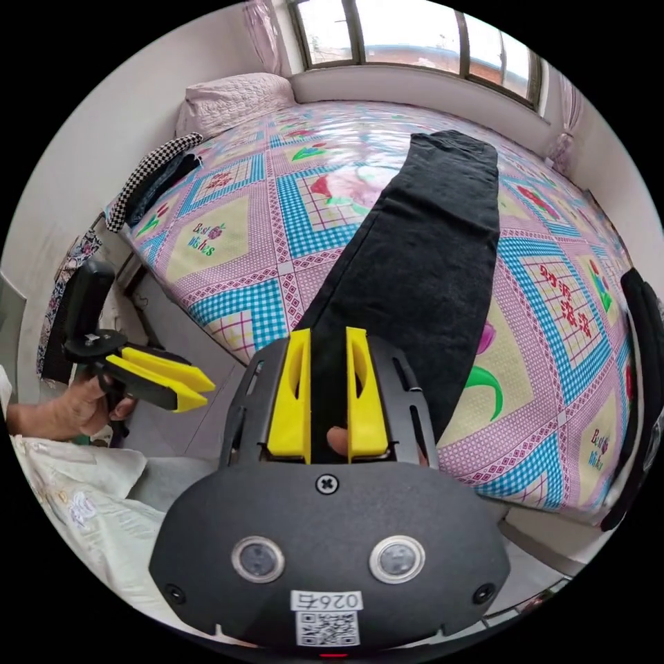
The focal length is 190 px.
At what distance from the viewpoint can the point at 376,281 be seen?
0.669 ft

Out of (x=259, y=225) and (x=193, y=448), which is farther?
(x=193, y=448)

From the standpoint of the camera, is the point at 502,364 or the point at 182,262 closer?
the point at 502,364

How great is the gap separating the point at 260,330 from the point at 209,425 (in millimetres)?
1210

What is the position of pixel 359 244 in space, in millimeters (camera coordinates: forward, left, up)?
(225, -39, 115)

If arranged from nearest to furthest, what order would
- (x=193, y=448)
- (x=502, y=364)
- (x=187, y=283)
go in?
1. (x=502, y=364)
2. (x=187, y=283)
3. (x=193, y=448)

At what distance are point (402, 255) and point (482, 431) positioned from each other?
213mm

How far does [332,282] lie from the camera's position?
0.215m

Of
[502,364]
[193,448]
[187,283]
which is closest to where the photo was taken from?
[502,364]

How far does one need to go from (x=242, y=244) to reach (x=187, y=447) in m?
1.419

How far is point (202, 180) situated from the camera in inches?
17.25

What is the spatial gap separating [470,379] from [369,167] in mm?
418

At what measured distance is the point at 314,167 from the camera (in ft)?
1.086

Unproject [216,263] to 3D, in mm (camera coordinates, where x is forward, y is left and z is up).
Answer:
(261, 171, 112)

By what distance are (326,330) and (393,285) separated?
8.8 centimetres

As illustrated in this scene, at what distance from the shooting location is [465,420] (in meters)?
0.156

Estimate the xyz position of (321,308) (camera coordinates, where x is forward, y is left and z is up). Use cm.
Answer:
(20.6, 0.7, 3.1)

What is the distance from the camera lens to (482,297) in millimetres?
183

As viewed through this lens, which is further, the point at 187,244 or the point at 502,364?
the point at 187,244

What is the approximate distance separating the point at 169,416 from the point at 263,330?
4.943ft

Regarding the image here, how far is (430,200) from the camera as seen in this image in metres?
0.230

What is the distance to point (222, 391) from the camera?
1.093 meters

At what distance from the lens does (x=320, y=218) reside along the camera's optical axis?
0.262 meters
